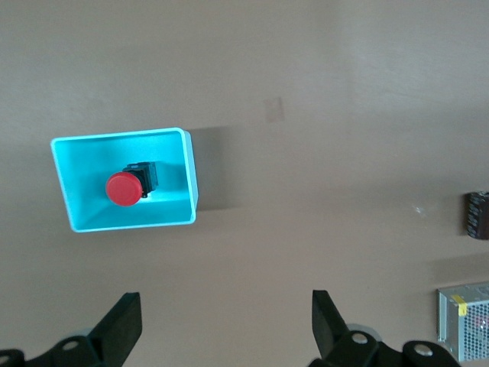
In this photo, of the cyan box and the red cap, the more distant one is the cyan box.
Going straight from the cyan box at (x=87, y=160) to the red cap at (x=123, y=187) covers 4 inches.
